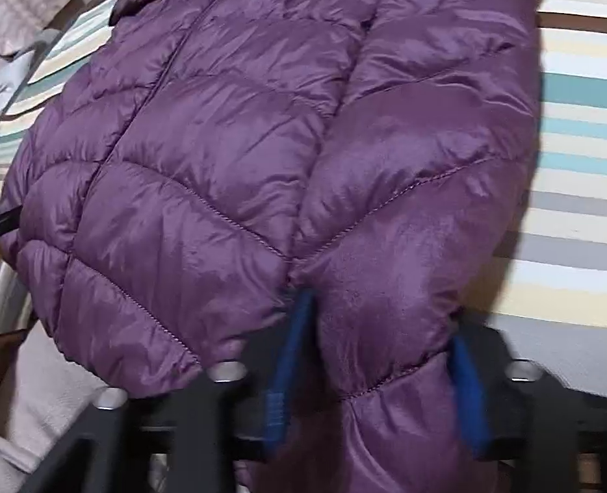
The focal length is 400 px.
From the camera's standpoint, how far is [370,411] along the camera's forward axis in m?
0.101

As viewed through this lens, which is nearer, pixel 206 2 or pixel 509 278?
pixel 509 278

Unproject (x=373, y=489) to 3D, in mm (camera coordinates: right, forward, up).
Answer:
(15, 93, -66)

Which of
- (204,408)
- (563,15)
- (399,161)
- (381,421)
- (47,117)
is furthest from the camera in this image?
(47,117)

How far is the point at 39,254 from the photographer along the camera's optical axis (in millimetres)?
211

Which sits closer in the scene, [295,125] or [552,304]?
[552,304]

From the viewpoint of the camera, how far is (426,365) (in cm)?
9.6

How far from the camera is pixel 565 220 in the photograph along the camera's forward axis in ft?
0.387

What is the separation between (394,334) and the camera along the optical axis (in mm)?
101

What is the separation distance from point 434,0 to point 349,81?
0.060 m

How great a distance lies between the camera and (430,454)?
0.089 metres

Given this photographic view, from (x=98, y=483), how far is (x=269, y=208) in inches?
4.13

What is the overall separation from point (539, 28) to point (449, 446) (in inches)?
7.41

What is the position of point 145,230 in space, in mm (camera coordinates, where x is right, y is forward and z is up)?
(-68, 164, 5)

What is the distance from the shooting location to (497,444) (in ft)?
0.206

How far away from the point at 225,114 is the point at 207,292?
77mm

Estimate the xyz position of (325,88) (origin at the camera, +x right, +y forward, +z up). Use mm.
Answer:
(8, 152, 63)

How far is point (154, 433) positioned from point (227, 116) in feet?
0.427

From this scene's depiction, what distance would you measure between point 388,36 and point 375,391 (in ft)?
0.442

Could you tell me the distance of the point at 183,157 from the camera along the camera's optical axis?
0.170 m

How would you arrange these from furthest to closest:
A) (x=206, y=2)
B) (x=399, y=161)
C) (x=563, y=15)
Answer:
(x=206, y=2) > (x=563, y=15) > (x=399, y=161)

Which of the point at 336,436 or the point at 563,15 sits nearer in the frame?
the point at 336,436

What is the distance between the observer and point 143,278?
0.159 metres
